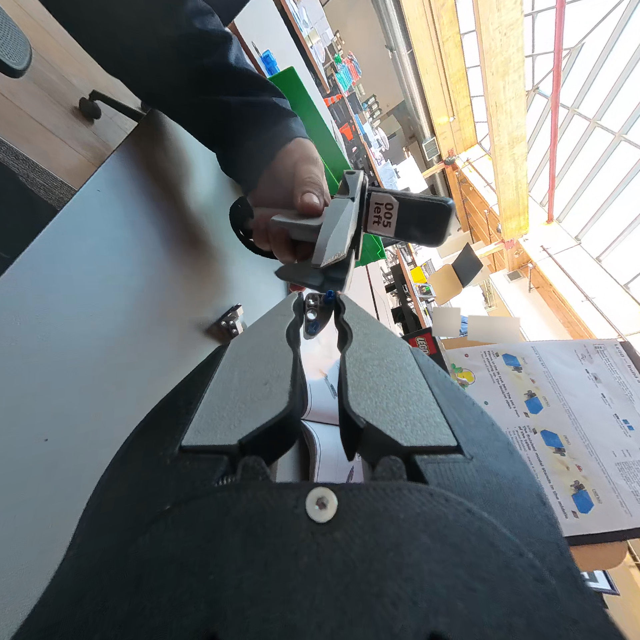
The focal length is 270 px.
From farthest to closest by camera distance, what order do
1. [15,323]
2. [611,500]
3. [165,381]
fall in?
[611,500], [165,381], [15,323]

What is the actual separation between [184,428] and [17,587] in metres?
0.11

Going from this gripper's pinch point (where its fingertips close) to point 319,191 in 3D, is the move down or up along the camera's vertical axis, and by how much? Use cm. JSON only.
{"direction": "up", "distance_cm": 9.0}

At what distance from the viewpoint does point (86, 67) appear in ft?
3.88

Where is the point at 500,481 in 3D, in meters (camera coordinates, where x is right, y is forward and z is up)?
(0.038, 0.057, -0.034)

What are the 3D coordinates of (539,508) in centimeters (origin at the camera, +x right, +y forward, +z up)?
(4.3, 5.3, -3.7)

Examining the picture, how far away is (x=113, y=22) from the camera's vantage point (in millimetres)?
197

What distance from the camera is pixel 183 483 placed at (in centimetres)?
5.6

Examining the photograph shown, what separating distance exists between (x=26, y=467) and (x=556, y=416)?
1.998 feet

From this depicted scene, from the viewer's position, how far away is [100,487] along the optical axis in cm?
5.6

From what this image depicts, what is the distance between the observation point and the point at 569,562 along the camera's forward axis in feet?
0.15

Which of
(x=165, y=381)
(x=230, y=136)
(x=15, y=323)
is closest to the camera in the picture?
(x=15, y=323)

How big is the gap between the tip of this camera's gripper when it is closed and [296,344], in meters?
0.05

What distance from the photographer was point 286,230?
0.23 metres

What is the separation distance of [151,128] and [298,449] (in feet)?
1.09

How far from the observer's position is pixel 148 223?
8.18 inches

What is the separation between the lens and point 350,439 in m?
0.07

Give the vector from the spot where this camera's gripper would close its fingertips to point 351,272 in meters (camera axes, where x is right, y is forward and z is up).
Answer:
(0.027, 0.075, 0.026)

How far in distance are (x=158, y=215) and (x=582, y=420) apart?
649 millimetres

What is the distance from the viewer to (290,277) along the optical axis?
21.0cm

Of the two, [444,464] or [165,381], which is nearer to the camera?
[444,464]

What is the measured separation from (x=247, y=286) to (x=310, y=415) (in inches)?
5.93

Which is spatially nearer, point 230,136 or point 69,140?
point 230,136

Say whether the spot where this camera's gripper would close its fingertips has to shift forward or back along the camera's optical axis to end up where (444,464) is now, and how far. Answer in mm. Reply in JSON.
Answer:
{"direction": "back", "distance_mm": 92}

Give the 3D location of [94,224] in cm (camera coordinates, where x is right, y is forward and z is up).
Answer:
(-14.5, 17.2, 6.1)

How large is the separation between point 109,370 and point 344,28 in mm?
7086

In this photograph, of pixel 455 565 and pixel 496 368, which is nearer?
pixel 455 565
